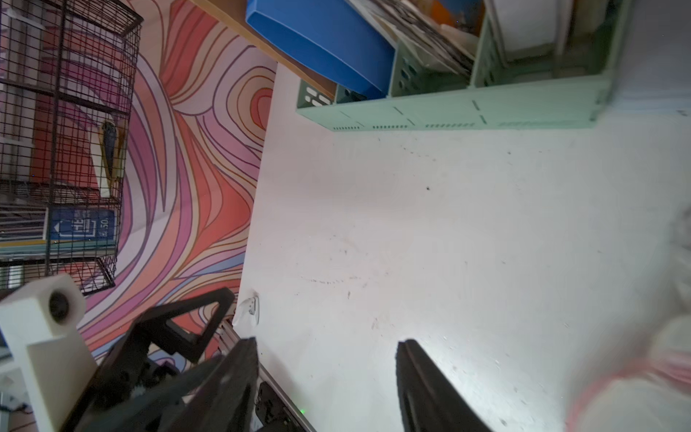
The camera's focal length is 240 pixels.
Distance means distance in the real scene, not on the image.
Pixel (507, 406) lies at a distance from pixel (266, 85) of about 69.7 centimeters.
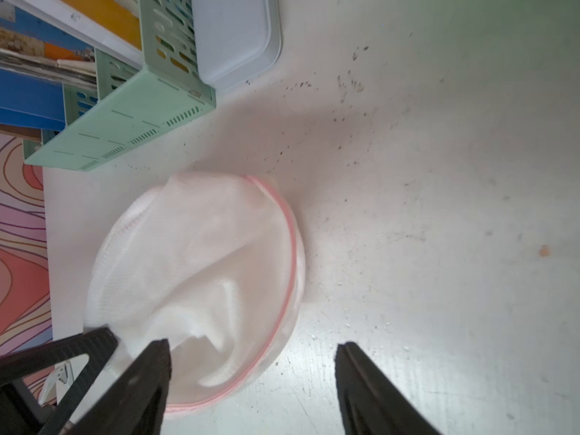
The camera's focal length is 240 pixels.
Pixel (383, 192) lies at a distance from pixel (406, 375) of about 13.4 centimeters.
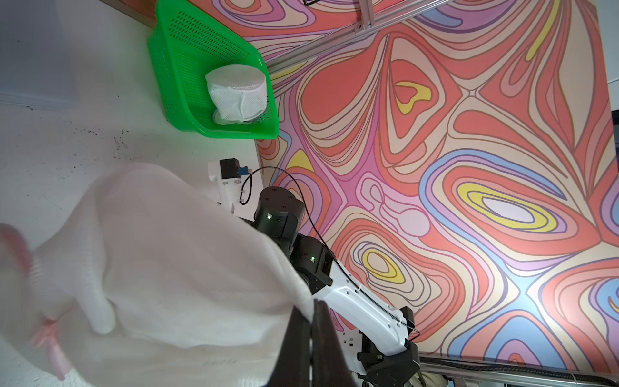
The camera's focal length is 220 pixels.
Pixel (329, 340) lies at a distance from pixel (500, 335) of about 85.6 centimeters.
